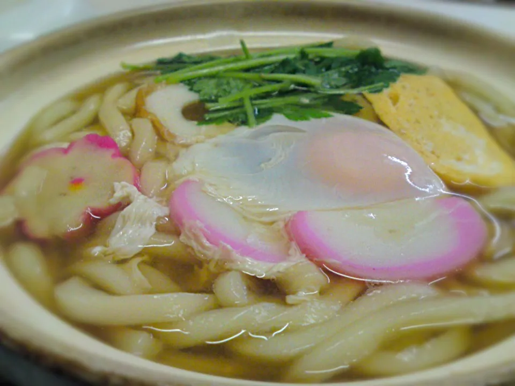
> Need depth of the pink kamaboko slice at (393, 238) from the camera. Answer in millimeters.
197 millimeters
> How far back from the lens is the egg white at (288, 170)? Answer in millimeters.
215 millimeters
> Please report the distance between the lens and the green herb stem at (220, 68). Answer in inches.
10.1 inches
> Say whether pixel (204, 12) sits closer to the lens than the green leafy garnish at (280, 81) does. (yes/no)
no
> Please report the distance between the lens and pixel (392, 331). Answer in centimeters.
18.3 centimeters
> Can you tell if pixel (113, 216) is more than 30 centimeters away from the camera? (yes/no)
no
